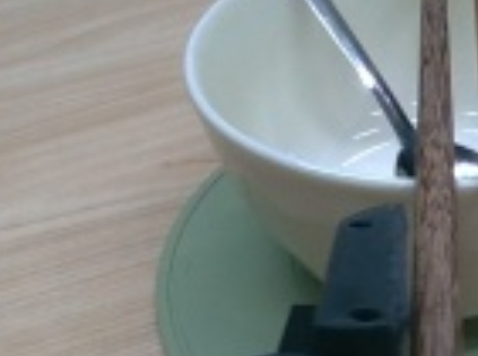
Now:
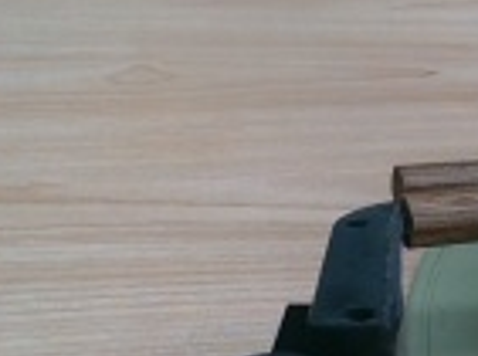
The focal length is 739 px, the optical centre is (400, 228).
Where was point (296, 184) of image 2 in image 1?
[70, 195]
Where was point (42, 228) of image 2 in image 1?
out of view
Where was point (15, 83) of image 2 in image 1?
out of view
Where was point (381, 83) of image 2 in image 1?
[151, 93]
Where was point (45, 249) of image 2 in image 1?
out of view
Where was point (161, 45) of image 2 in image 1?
out of view
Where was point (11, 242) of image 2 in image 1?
out of view
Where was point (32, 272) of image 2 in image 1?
out of view
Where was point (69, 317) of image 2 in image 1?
out of view
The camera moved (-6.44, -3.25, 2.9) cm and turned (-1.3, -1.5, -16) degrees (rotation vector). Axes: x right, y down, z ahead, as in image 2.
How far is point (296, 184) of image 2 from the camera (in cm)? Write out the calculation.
In image 1: (70, 195)
Lens distortion: small
Without the rotation = (70, 195) rotated by (1.3, 1.5, 16) degrees = (116, 93)
Parallax in x = 116 - 296 = -180 px
Pixels from centre = 116 - 400 = -284 px
Depth = (focal length × move right - pixels from centre × move ahead) / parallax = (739 × (-6.44) - (-284) × 2.9) / (-180) = (-4759.16 - (-823.6)) / (-180) = -3935.56 / (-180) = 21.9 cm
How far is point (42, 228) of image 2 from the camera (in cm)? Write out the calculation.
In image 1: out of view, so can't triangulate
Depth by eye ≈ 19.0 cm
